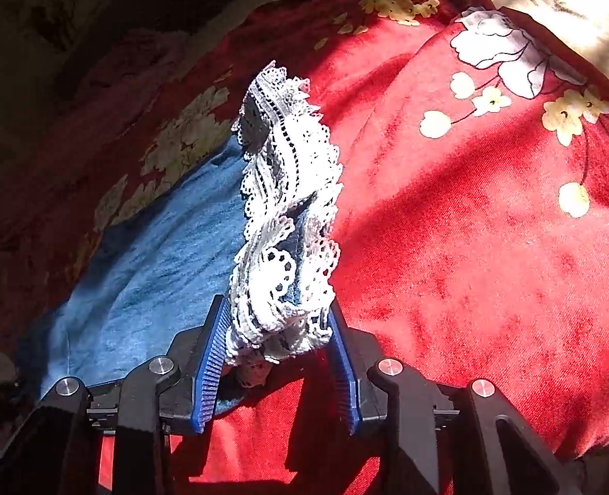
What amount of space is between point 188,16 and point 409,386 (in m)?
2.00

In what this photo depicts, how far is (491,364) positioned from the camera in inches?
3.55

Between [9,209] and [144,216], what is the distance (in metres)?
0.77

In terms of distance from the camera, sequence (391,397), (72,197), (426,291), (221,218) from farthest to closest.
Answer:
(72,197)
(221,218)
(426,291)
(391,397)

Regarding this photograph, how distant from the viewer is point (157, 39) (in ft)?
3.26

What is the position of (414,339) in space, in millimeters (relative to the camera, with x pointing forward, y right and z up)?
(113, 42, -35)

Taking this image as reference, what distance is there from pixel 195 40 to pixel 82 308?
1.29 m

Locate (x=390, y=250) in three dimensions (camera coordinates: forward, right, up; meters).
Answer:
(0.132, 0.037, -0.001)

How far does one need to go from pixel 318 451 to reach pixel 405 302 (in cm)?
7.2

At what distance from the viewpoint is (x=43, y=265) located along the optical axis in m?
0.62

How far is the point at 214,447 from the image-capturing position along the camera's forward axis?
147mm

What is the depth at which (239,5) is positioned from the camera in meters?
0.98

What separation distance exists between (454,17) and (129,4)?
7.459 feet

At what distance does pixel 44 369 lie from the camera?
295 millimetres

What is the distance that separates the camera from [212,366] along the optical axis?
0.293 ft

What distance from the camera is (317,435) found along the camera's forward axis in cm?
11.8

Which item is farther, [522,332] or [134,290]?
[134,290]

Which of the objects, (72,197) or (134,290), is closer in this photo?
(134,290)

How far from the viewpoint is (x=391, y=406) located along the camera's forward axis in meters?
0.07

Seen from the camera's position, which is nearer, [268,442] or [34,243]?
[268,442]

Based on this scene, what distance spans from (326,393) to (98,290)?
28.5cm

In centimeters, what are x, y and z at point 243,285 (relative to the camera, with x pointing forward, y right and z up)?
(11.2, -2.1, -1.4)

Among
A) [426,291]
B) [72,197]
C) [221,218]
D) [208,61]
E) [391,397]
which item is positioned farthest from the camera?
[72,197]
